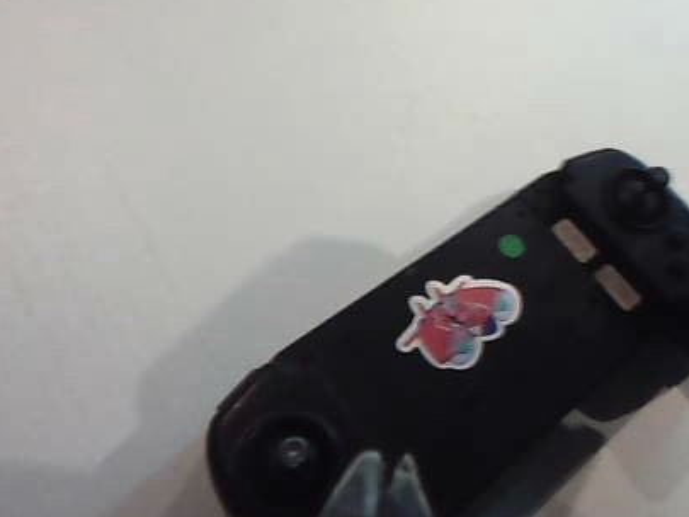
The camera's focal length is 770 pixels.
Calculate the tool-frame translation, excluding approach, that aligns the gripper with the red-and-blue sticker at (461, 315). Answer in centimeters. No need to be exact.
Right by 1 centimetre, down by 11 centimetres
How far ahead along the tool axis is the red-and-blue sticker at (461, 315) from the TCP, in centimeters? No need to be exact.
Approximately 17 centimetres
